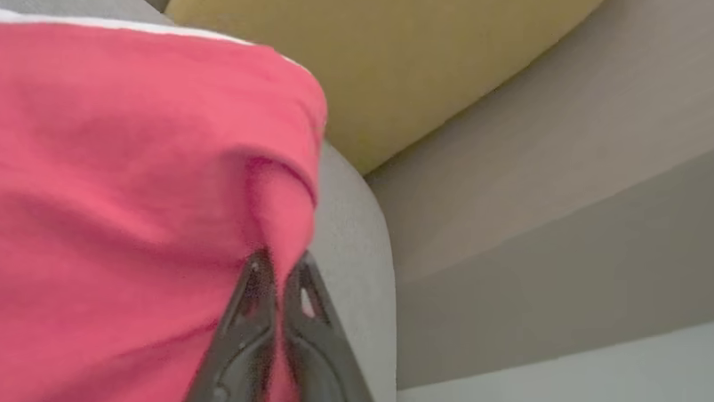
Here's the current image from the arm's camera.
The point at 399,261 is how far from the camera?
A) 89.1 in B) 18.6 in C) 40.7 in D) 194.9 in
B) 18.6 in

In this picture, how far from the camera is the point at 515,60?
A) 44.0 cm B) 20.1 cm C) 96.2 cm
A) 44.0 cm

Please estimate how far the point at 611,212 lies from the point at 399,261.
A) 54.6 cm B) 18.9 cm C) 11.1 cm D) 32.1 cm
B) 18.9 cm

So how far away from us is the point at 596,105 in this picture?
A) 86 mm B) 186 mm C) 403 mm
C) 403 mm

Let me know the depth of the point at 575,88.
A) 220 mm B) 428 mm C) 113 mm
B) 428 mm

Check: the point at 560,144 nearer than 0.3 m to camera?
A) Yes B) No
B) No

